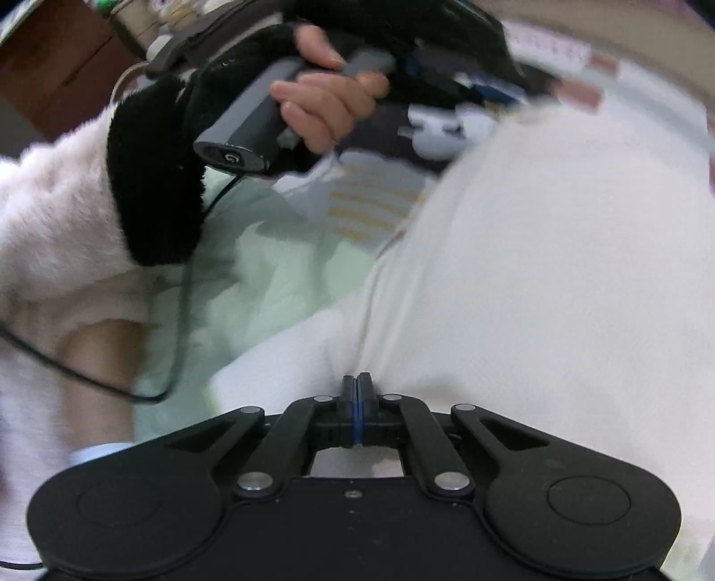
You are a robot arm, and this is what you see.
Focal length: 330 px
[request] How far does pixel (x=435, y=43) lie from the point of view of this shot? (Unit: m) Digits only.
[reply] 0.15
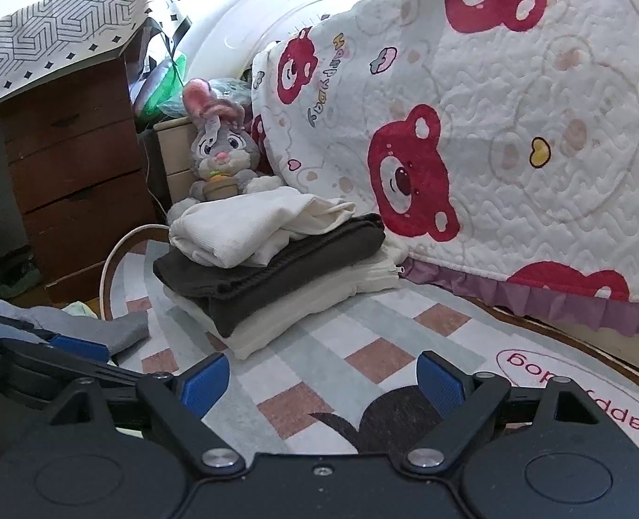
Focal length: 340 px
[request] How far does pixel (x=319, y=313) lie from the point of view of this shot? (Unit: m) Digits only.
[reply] 0.57
